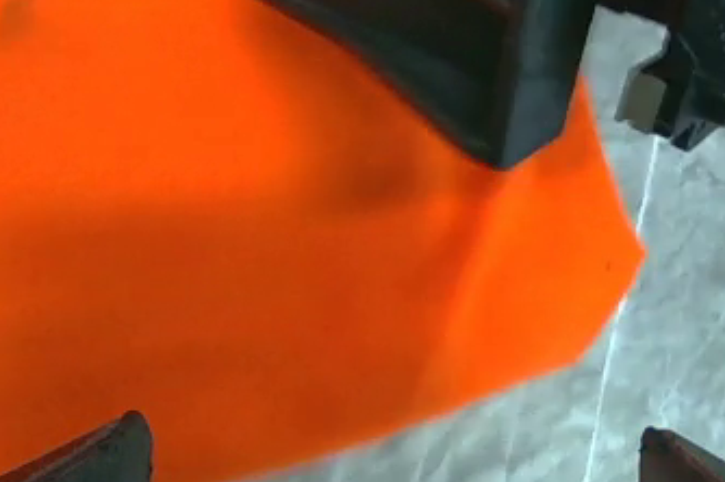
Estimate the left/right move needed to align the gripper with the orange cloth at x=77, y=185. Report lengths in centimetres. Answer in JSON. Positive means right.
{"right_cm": -7.4}
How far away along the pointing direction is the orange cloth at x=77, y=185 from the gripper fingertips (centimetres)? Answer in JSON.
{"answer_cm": 6.7}
